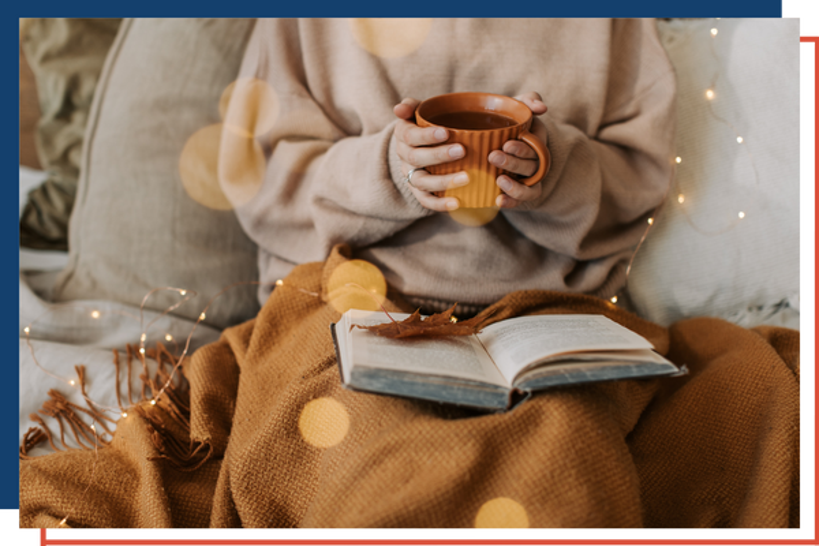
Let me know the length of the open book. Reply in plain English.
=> Around 26.4 cm long.
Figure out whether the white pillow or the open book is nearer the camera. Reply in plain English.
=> Closer: the open book
